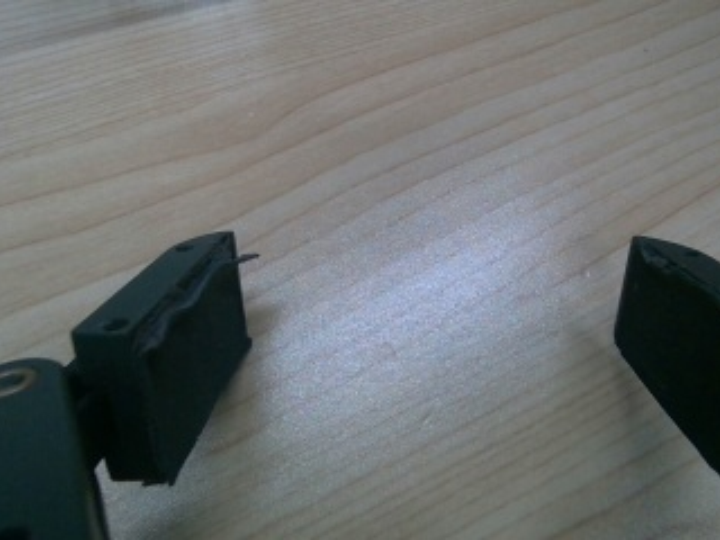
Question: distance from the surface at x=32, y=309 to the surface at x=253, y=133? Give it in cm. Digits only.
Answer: 6.4

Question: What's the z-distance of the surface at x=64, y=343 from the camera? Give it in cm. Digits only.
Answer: 10.6

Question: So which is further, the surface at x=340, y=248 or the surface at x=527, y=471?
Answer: surface at x=340, y=248

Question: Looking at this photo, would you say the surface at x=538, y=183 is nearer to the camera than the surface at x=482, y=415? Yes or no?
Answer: no

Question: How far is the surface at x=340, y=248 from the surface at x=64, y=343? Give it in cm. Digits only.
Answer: 6.1

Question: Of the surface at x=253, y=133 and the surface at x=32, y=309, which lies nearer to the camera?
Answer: surface at x=32, y=309

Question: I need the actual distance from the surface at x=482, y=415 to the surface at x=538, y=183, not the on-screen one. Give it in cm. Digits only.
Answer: 6.2

